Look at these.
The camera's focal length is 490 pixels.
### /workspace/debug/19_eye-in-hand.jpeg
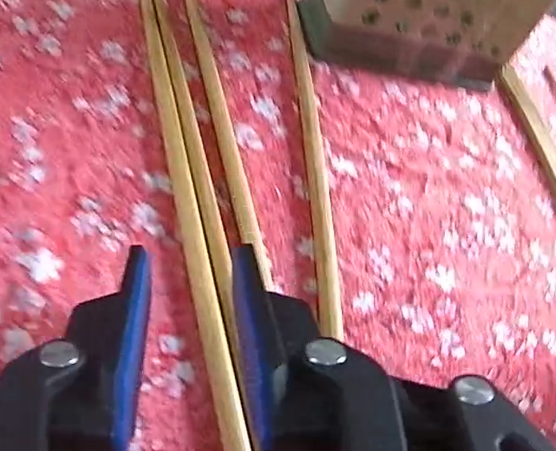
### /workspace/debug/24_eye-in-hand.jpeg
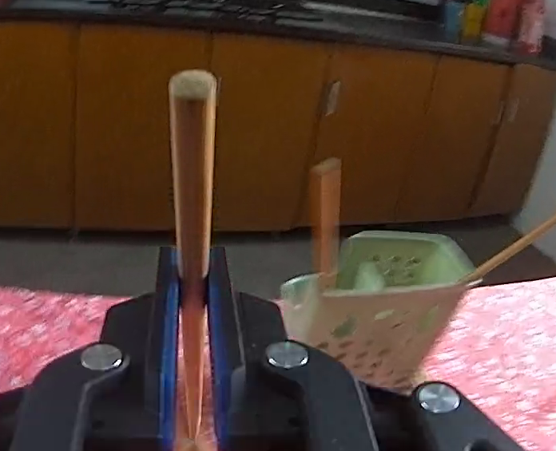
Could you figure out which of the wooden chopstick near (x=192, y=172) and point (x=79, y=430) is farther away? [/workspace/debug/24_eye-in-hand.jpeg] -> The wooden chopstick near (x=192, y=172).
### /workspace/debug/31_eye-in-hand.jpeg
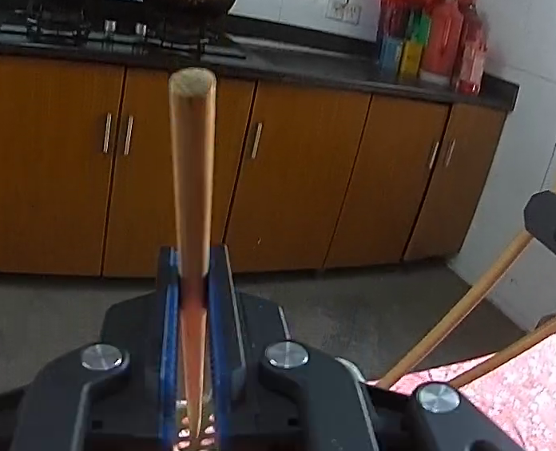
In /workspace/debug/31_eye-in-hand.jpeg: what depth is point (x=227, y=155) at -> ~142.0 cm.
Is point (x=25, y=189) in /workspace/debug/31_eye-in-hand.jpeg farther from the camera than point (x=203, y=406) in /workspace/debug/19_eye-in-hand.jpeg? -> Yes.
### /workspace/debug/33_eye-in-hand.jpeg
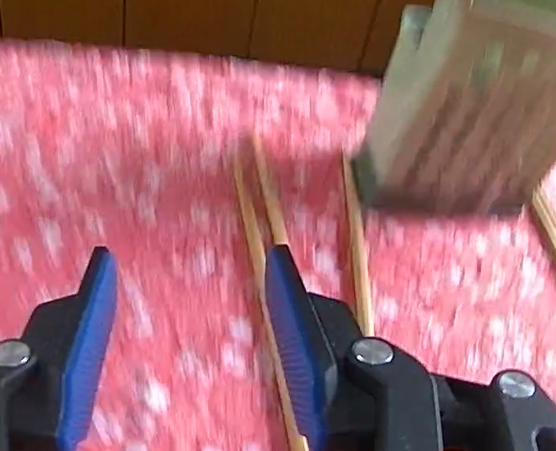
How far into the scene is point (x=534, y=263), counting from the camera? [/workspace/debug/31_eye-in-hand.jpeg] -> ~181.4 cm.
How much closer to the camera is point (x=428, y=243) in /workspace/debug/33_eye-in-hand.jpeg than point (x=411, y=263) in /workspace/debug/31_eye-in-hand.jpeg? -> 187.3 cm.
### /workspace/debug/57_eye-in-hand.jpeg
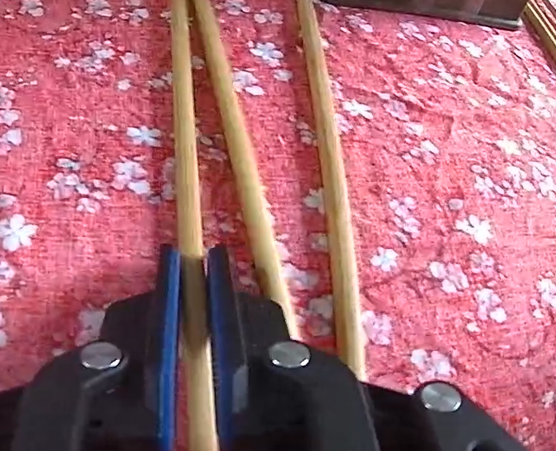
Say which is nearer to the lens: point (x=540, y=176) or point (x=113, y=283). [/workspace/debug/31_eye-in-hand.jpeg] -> Point (x=113, y=283).
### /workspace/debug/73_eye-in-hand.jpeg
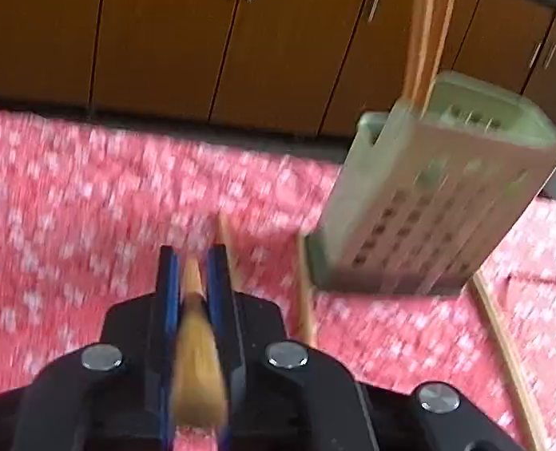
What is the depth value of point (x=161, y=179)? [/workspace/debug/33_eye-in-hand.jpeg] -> ~27.4 cm.
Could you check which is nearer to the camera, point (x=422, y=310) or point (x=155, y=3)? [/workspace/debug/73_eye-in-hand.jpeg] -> Point (x=422, y=310).
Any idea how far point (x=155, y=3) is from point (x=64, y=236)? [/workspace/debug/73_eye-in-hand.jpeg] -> ~111.3 cm.
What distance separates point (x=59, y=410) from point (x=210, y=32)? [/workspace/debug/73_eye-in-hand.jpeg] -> ~137.2 cm.
